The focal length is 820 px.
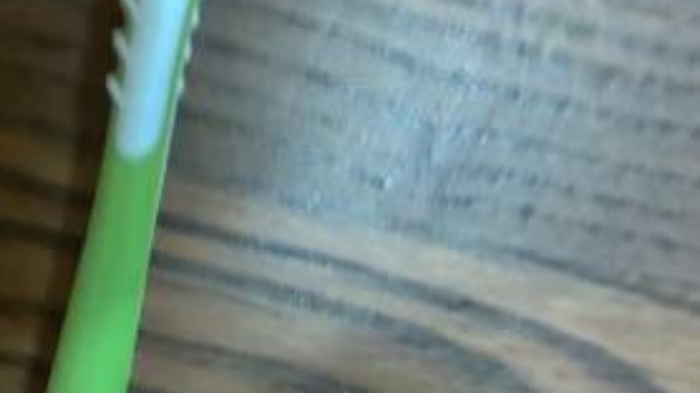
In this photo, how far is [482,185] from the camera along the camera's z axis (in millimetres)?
107

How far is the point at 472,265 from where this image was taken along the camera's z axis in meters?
0.108

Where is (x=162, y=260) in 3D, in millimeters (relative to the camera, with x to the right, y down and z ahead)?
(-23, 8, 99)

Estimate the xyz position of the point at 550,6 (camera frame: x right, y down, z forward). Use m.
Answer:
(0.024, -0.023, 0.106)

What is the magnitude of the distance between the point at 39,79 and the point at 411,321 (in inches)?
2.17

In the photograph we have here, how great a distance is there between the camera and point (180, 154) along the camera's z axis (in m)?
0.098

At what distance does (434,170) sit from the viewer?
105 mm

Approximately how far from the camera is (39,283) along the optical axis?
9.6 cm

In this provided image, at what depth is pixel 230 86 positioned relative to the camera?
0.324 ft

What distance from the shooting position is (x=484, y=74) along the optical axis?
0.105m

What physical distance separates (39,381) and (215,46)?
4.7 centimetres

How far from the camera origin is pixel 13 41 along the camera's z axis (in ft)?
0.304

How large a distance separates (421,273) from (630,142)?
3.1 centimetres

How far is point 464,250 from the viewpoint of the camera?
10.7 cm

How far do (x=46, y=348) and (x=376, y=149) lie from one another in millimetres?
48

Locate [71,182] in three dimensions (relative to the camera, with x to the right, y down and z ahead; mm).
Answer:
(-34, -2, 96)

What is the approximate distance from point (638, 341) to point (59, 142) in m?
0.078
